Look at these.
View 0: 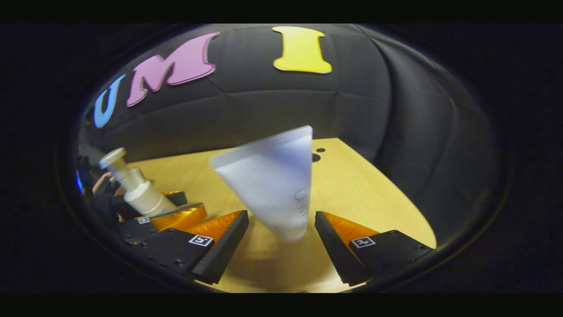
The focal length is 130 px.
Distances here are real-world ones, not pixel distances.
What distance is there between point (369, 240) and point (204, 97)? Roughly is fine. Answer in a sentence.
The 3D distance between point (369, 240) and point (204, 97) comes to 43 centimeters.
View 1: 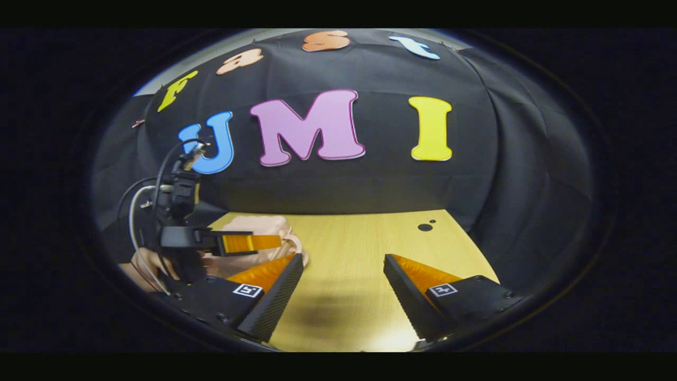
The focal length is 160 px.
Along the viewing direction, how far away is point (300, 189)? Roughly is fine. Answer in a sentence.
From where the picture was taken, point (300, 189) is about 58 centimeters away.
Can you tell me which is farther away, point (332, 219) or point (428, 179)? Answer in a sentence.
Looking at point (332, 219) and point (428, 179), the one further back is point (332, 219).
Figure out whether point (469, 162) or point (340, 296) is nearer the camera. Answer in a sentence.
Out of point (340, 296) and point (469, 162), closest to the camera is point (340, 296).
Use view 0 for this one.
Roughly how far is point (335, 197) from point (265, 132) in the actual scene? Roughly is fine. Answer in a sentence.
From point (335, 197) to point (265, 132) it is 29 centimeters.
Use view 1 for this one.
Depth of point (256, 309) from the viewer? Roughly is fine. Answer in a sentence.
From where the picture was taken, point (256, 309) is about 5 centimeters away.
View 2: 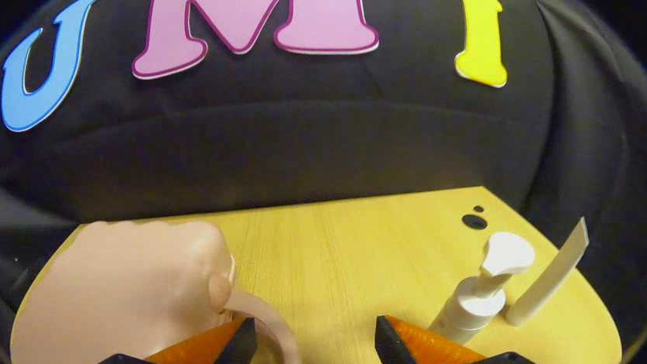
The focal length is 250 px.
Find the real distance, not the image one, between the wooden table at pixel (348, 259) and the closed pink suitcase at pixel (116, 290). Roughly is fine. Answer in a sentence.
The distance of the wooden table at pixel (348, 259) from the closed pink suitcase at pixel (116, 290) is about 30 centimeters.
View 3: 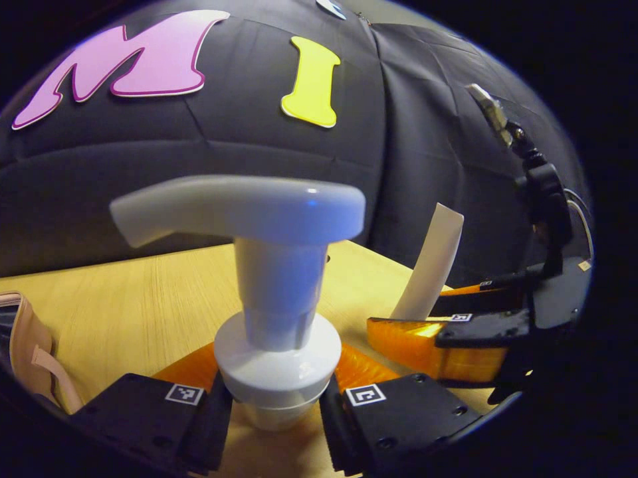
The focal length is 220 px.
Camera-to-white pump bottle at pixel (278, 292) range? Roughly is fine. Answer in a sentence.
The white pump bottle at pixel (278, 292) appears at a camera distance of 6 centimeters.
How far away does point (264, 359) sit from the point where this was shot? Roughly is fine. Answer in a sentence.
Point (264, 359) lies at roughly 7 centimeters from the camera.
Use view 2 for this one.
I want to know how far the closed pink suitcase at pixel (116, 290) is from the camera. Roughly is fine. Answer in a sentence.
The camera sees the closed pink suitcase at pixel (116, 290) at a depth of 13 centimeters.
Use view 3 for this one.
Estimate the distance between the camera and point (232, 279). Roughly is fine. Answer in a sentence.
The depth of point (232, 279) is 32 centimeters.
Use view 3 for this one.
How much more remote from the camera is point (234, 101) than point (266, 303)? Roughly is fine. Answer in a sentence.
The camera's distance to point (234, 101) is greater than its distance to point (266, 303) by 22 centimeters.
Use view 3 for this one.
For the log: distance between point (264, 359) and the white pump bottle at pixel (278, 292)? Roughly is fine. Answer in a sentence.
The distance of point (264, 359) from the white pump bottle at pixel (278, 292) is about 4 centimeters.
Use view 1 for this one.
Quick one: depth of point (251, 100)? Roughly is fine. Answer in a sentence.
The distance between the camera and point (251, 100) comes out to 35 centimeters.
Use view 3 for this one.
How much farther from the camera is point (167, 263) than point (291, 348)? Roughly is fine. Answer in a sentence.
Point (167, 263) sits deeper in the scene than point (291, 348), by 24 centimeters.
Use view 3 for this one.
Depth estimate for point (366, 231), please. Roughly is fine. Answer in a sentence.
Point (366, 231) sits 74 centimeters from the camera.
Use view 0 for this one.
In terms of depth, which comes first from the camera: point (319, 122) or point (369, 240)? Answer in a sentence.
In the comparison between point (319, 122) and point (369, 240), the closer to the camera is point (369, 240).
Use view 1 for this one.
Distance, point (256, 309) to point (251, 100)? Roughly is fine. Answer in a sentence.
Measured point to point, point (256, 309) and point (251, 100) are 60 centimeters apart.
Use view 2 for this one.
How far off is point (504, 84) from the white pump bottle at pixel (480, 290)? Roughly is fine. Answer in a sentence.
From the white pump bottle at pixel (480, 290) to point (504, 84) it is 51 centimeters.
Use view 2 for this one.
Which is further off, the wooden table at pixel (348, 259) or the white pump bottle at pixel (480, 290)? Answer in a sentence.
Of the wooden table at pixel (348, 259) and the white pump bottle at pixel (480, 290), the camera is farther from the wooden table.
